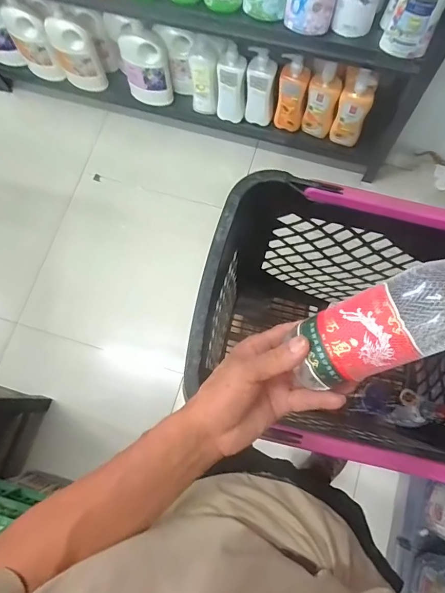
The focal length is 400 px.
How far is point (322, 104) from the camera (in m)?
1.153
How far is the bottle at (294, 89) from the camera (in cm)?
121.7
